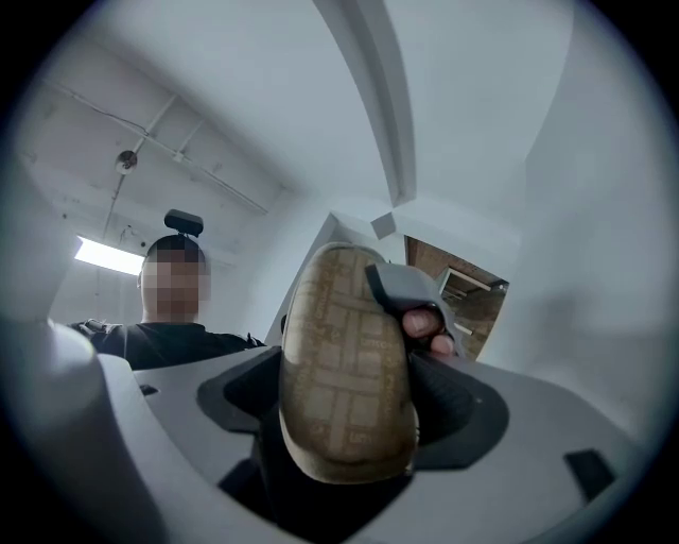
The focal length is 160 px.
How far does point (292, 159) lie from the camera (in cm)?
123.4

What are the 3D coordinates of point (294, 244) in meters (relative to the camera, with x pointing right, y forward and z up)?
(-0.553, 1.765, 0.319)

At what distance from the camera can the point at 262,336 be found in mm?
1747

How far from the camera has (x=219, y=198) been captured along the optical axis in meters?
1.59

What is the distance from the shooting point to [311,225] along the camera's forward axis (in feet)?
5.63

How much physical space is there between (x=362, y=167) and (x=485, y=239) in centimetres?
103.7

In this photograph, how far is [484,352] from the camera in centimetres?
35.5

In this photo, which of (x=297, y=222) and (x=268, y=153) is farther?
(x=297, y=222)

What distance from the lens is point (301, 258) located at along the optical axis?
1.69m

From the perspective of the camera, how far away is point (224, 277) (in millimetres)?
2244

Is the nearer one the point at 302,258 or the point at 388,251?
the point at 302,258

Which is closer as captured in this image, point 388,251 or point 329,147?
point 329,147

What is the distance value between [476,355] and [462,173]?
6.447 feet

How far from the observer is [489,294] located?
1.86 meters

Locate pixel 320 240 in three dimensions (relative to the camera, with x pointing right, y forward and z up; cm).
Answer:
(-24.7, 176.2, 36.1)

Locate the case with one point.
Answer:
(345, 361)

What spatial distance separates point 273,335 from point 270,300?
43.7 centimetres

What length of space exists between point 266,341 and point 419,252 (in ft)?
8.25
